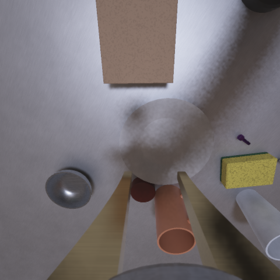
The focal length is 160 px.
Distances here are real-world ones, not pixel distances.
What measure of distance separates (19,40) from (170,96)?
0.866 ft

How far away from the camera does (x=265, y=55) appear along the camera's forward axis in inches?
10.10

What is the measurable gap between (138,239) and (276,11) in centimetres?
53.2

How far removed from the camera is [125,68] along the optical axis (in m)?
0.22

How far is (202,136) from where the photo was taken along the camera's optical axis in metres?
0.30

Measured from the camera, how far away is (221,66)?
26.4 centimetres

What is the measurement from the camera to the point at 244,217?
385mm

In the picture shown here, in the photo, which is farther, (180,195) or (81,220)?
(81,220)

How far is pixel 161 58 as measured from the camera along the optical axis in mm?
213

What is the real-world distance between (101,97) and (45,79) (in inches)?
3.97

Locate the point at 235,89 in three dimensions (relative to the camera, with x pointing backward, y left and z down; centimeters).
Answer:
(-27.7, -16.7, -8.8)

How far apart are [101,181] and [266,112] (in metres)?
0.35

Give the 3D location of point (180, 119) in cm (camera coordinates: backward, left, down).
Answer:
(-29.4, -7.5, -3.7)

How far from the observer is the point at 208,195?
1.192 feet

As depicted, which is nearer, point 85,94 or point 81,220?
point 85,94

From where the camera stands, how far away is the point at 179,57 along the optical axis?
26.2cm
